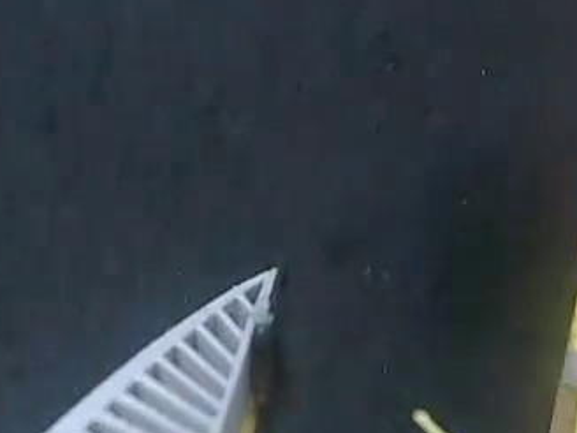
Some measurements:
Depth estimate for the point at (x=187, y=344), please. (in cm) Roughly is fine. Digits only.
11
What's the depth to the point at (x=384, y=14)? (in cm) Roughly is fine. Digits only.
20
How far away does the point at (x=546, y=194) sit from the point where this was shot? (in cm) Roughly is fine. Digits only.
20
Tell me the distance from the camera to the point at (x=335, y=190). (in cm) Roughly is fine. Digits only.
20
